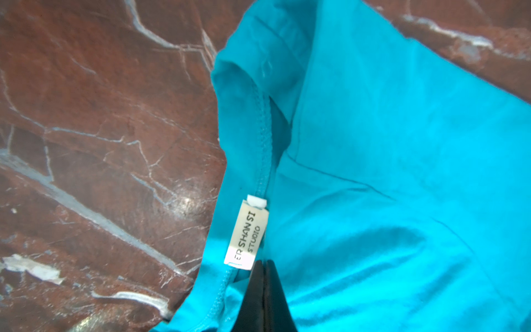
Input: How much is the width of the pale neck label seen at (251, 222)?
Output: About 1.6 cm
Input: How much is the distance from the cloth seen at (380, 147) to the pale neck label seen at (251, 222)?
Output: About 7.2 cm
